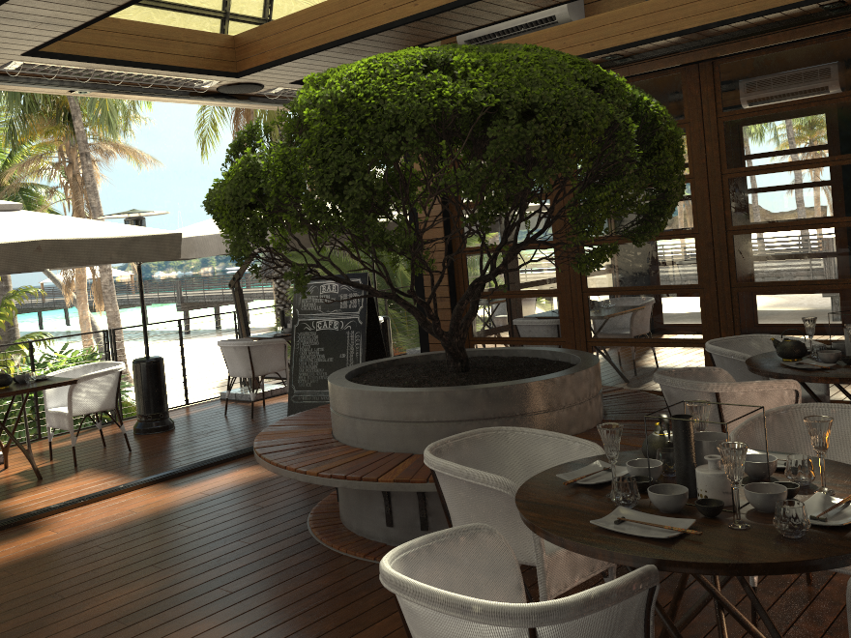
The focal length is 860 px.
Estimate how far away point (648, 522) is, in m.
2.398
